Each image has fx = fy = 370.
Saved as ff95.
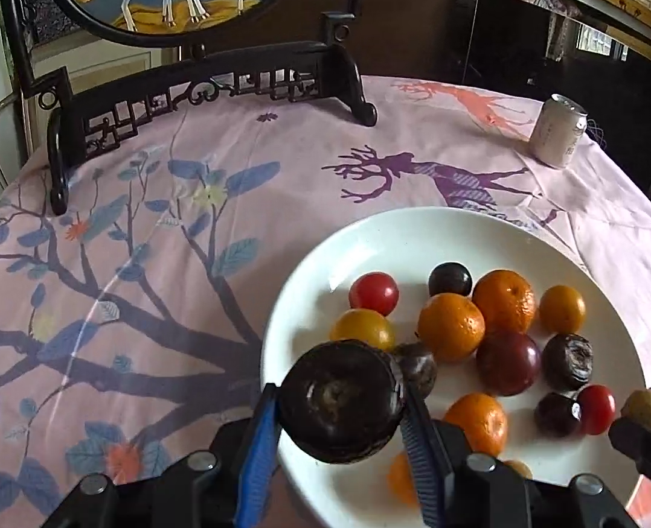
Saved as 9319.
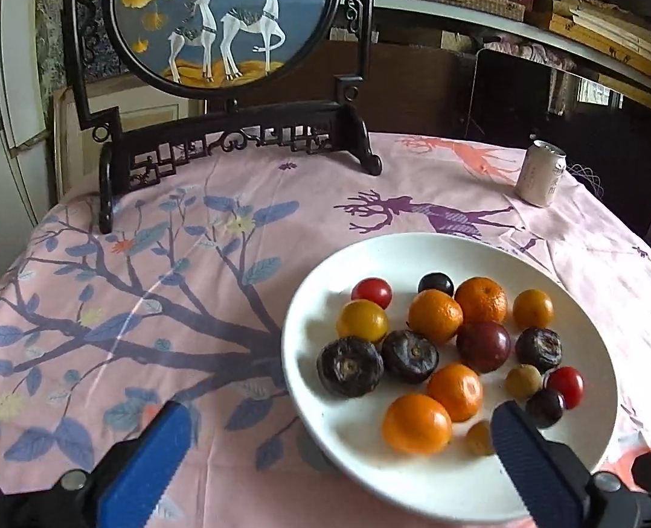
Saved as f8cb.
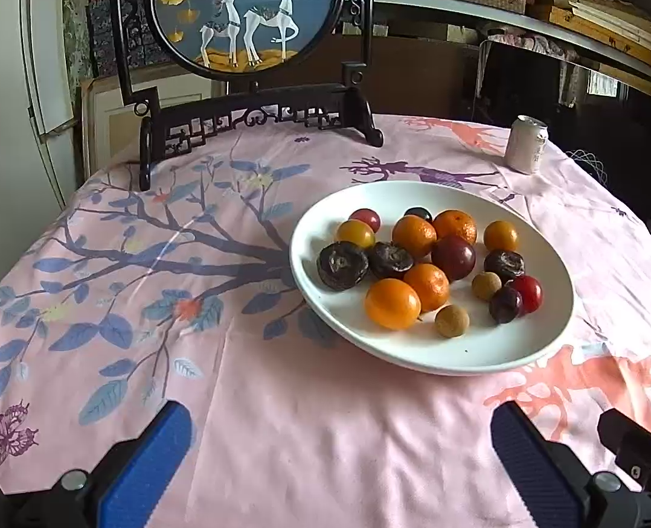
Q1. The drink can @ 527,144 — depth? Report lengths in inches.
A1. 20.4 inches

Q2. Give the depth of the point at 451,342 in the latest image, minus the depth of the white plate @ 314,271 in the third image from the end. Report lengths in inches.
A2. 1.5 inches

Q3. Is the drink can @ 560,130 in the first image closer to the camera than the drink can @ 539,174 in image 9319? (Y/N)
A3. Y

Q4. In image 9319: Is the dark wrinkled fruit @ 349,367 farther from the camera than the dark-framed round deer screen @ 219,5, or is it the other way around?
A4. the dark-framed round deer screen

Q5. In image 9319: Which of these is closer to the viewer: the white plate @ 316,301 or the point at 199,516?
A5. the point at 199,516

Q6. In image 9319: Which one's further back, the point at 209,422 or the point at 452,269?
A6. the point at 452,269

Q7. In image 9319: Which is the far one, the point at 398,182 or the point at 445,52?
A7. the point at 445,52

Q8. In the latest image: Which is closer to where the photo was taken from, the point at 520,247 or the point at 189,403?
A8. the point at 189,403

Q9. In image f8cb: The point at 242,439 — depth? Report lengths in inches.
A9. 8.3 inches

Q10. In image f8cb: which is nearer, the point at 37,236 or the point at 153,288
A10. the point at 153,288

